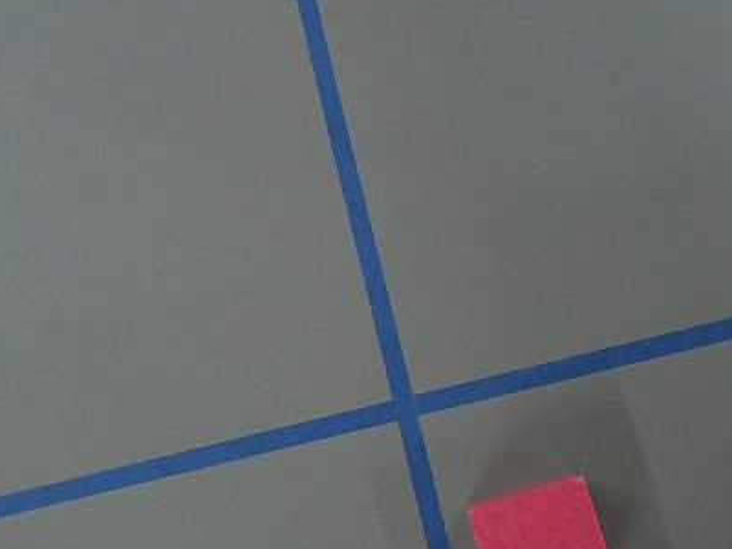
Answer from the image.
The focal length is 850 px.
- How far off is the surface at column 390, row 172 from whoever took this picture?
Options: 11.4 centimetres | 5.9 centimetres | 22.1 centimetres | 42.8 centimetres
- 42.8 centimetres
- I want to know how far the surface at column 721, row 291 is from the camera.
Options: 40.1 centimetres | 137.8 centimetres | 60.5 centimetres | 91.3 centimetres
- 40.1 centimetres
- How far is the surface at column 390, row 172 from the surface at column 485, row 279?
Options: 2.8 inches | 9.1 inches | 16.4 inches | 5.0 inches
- 2.8 inches
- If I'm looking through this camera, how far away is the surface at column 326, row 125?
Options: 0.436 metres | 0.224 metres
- 0.436 metres
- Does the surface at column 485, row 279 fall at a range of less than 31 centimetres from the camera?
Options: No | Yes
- No
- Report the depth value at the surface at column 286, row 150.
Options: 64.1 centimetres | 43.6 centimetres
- 43.6 centimetres
